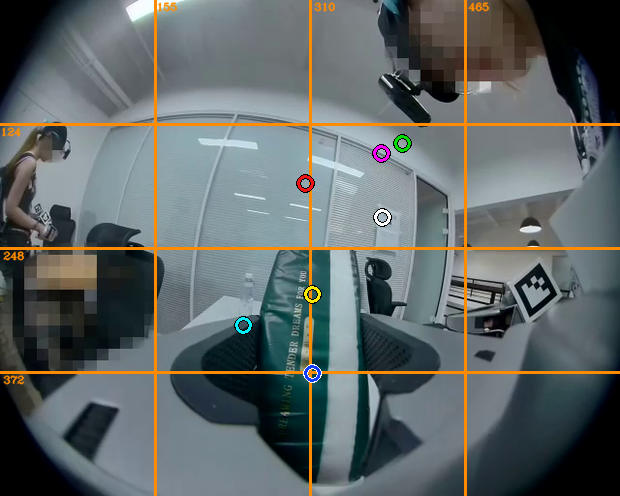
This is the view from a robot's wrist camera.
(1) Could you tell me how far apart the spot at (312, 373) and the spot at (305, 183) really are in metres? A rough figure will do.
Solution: 1.4 meters
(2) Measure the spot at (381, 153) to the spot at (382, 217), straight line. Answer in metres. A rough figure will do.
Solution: 0.8 meters
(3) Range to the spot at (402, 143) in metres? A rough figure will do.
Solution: 1.6 meters
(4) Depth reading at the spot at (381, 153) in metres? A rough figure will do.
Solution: 1.5 meters
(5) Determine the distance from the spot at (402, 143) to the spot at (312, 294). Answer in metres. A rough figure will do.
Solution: 2.5 meters
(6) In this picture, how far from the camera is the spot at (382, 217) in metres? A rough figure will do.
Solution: 1.4 meters
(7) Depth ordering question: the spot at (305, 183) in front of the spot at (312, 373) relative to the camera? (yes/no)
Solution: no
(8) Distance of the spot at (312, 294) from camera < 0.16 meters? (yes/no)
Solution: yes
